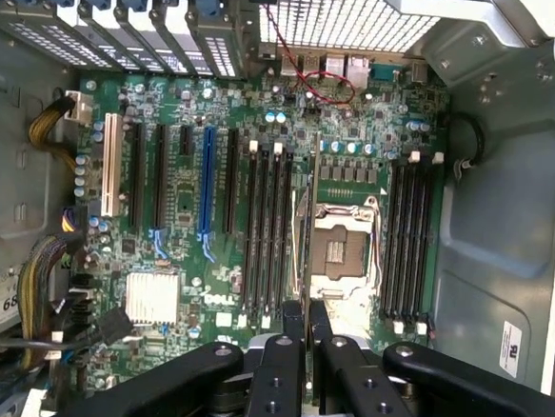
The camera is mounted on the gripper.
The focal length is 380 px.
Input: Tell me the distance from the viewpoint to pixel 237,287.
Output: About 0.331 m
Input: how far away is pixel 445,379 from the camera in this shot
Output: About 0.091 m
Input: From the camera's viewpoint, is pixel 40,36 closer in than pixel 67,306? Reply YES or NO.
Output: YES
